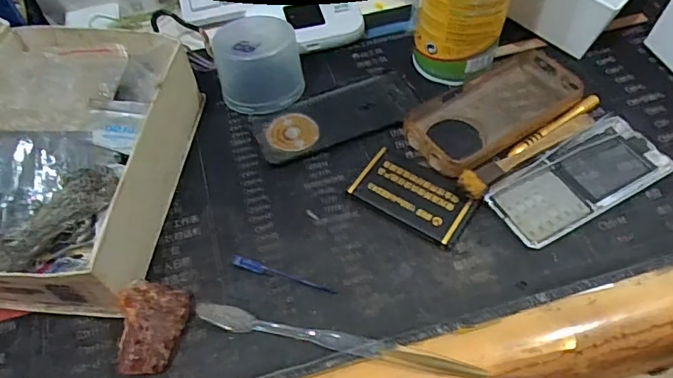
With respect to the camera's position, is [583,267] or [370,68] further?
[370,68]

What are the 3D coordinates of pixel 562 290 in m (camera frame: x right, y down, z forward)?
(0.136, 0.061, 0.310)

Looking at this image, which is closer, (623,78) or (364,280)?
(364,280)

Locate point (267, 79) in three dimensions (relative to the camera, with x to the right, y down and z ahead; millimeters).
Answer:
(-51, -81, 381)

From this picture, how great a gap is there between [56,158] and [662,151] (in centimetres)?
40.7

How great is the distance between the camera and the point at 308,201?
13.78 inches

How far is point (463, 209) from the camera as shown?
1.104 ft

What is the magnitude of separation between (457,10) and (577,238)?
0.173 metres

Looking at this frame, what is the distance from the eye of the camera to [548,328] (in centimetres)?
29.7

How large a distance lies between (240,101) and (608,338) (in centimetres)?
29.2

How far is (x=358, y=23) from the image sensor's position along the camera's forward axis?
43.7cm

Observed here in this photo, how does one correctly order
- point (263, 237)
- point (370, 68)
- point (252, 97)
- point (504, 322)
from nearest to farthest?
point (504, 322) < point (263, 237) < point (252, 97) < point (370, 68)

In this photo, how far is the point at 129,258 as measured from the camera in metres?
0.299

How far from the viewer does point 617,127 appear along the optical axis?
37.5cm

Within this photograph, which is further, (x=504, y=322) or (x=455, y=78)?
(x=455, y=78)

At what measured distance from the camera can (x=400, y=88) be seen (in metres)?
0.406

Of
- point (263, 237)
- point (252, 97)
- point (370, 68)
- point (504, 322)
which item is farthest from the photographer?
point (370, 68)

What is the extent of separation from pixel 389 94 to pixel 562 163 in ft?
0.449

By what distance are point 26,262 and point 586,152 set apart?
0.370 meters

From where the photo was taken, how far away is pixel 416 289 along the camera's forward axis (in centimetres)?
31.2

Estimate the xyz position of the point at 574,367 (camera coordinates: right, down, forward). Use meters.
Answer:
(0.136, 0.102, 0.294)

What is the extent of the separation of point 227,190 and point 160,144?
0.176 ft

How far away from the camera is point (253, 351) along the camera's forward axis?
0.292 metres
